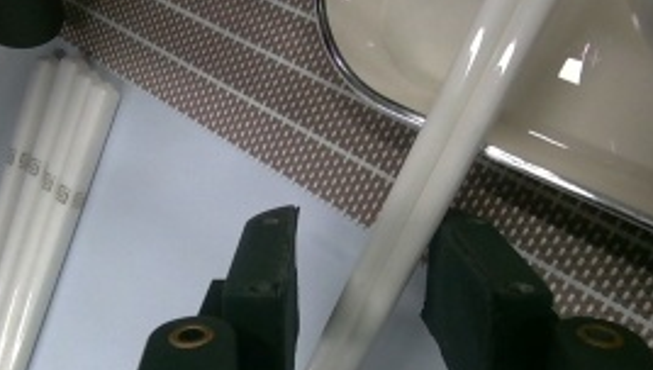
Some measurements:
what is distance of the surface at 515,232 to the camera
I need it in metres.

0.109 m

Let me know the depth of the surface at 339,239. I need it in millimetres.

125 mm

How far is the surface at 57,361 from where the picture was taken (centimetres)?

15.8 cm

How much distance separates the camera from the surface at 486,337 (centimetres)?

7.0 cm

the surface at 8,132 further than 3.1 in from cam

yes

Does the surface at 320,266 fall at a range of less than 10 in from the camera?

yes

